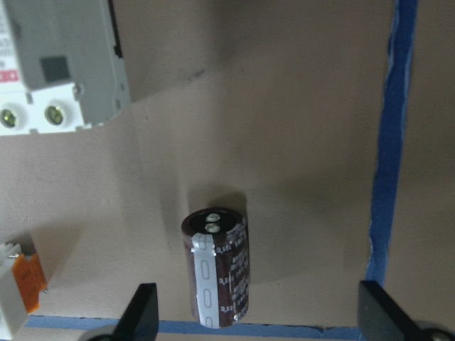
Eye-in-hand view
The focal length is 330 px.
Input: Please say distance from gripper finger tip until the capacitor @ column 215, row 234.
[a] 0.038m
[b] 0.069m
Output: [a]
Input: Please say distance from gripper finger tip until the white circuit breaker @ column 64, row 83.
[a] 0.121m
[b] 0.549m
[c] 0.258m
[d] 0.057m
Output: [a]
